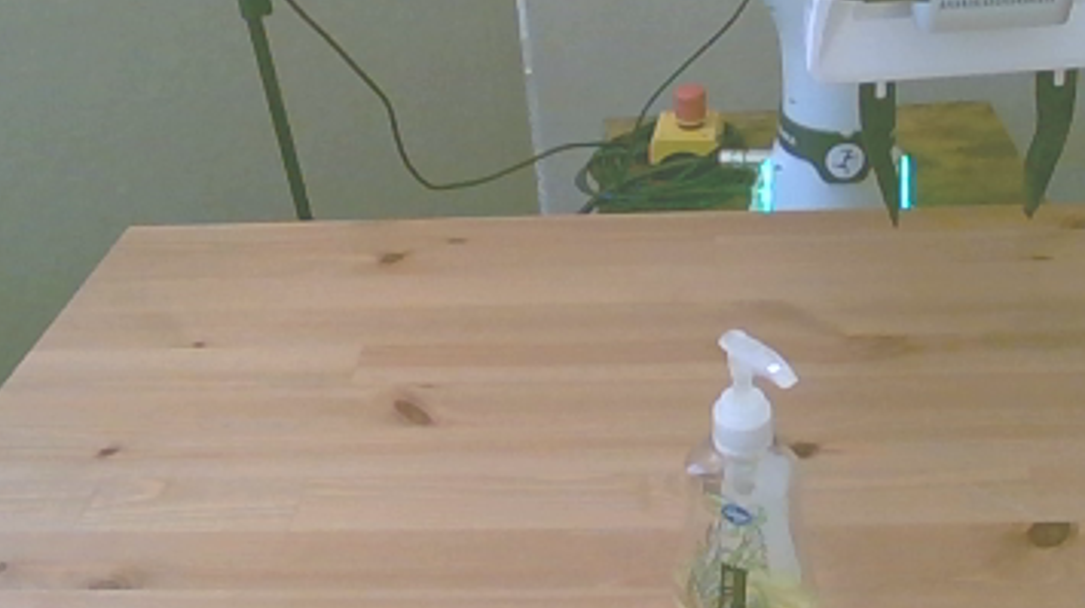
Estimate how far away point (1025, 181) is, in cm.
76.8
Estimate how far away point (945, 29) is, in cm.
70.4
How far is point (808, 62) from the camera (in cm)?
71.5
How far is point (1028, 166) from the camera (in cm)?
75.8
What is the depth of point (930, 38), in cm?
70.7
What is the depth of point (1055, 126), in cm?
73.6
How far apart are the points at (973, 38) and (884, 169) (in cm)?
9.6
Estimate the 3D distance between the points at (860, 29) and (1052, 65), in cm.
11.7
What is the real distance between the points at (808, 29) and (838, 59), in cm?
2.7
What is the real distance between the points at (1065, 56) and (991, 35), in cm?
4.6
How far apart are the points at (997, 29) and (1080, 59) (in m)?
0.054
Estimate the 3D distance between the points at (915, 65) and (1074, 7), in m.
0.095
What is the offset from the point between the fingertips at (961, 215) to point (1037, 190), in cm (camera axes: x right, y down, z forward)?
4.3, -1.4, -2.1
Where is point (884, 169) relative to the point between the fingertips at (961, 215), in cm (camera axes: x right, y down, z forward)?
-5.4, -2.7, -2.4
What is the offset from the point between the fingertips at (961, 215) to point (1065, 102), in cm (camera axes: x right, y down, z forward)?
5.1, -6.5, -4.7
